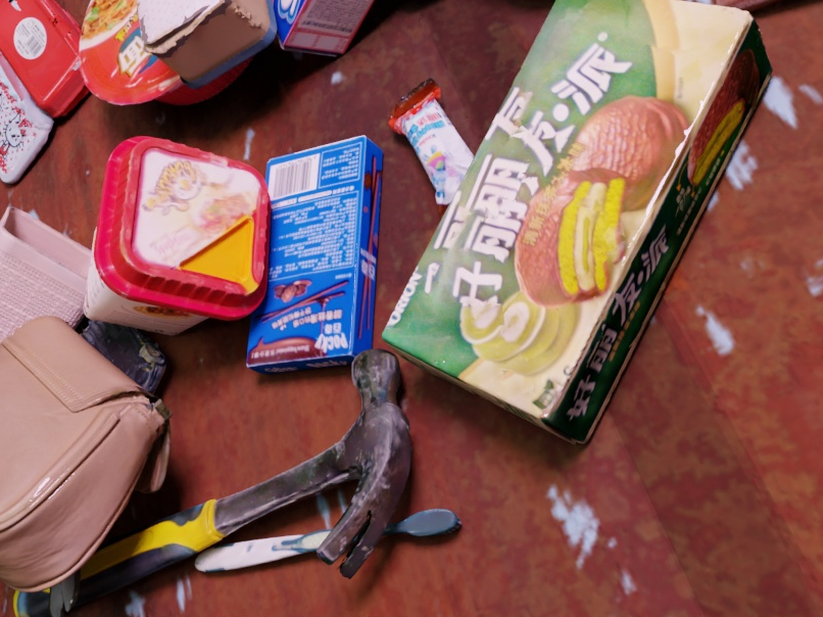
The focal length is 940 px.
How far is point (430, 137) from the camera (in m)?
0.598
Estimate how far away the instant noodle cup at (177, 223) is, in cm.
64.8
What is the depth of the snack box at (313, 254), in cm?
63.6
